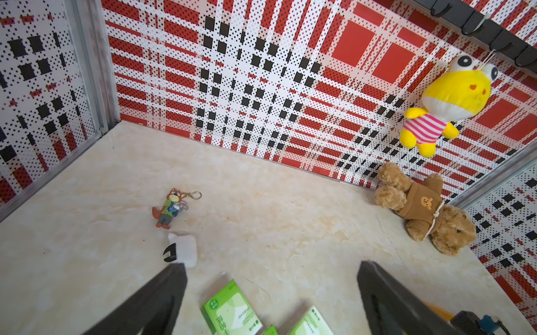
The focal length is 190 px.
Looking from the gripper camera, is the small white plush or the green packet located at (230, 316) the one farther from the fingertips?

the small white plush

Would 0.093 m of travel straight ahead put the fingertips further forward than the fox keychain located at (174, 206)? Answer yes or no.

no

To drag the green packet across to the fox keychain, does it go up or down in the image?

up

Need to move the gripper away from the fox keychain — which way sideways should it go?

right

